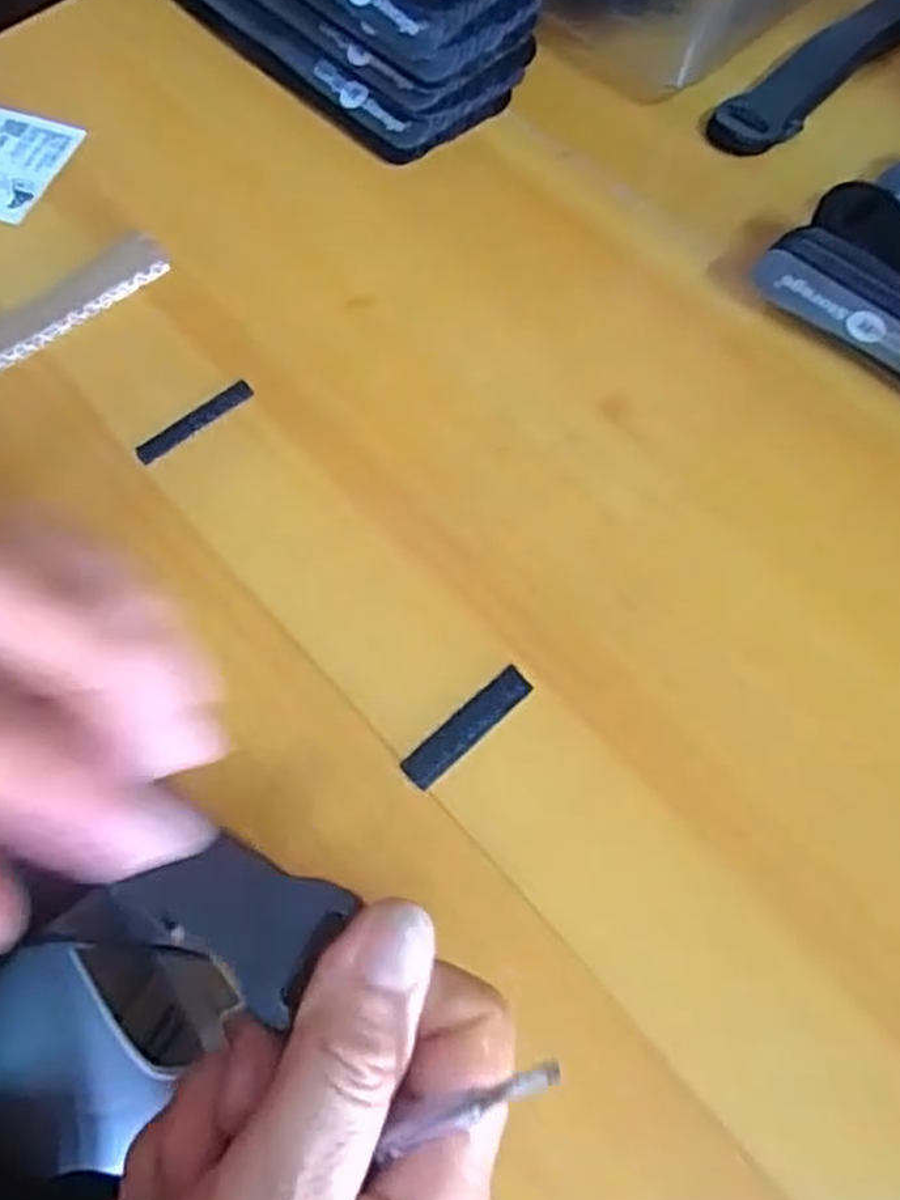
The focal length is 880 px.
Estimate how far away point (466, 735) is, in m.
0.265
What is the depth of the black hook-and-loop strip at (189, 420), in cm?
32.0
